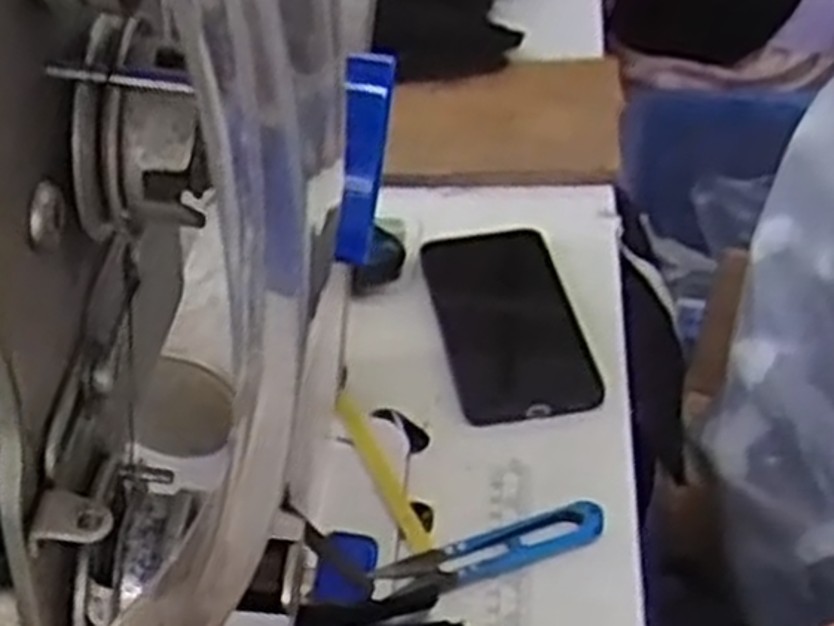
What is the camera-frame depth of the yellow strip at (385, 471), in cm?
61.1
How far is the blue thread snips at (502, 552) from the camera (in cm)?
56.3
